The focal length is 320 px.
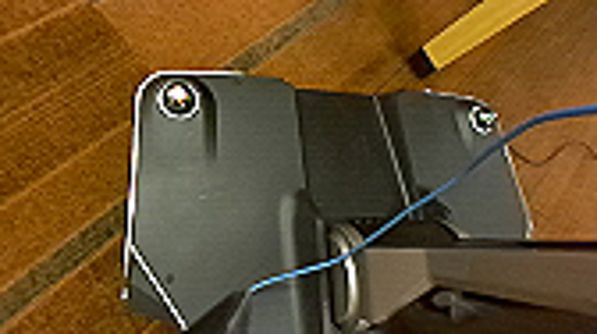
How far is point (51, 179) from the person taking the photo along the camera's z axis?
652 millimetres

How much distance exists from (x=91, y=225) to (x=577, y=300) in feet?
2.472

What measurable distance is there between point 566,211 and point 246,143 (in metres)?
1.204

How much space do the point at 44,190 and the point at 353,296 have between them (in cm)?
64.9

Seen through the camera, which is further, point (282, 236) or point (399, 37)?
point (399, 37)

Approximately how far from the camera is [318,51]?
0.904 m

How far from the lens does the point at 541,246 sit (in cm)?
21.8

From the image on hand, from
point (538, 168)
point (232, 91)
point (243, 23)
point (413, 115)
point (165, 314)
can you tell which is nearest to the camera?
point (165, 314)

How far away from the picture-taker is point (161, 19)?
768 mm

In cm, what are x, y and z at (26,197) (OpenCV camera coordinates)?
(-53.3, 5.9, 63.2)

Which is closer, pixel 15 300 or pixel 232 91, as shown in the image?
pixel 232 91

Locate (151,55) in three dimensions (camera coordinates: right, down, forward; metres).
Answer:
(-0.339, -0.259, 0.743)

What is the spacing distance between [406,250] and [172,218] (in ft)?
0.886

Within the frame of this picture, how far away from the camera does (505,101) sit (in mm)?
1090

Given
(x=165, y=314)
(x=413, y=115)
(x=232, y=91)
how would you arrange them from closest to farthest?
(x=165, y=314)
(x=232, y=91)
(x=413, y=115)

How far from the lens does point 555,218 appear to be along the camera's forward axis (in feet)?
3.553

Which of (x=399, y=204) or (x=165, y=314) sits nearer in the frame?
(x=165, y=314)

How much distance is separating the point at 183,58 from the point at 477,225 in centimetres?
70.5

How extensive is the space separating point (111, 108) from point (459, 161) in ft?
2.370

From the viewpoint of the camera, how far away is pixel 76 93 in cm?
69.0

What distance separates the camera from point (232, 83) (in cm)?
46.7

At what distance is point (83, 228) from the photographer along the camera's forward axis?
65.2 centimetres

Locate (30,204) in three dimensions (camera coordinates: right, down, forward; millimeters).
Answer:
(-526, 73, 632)
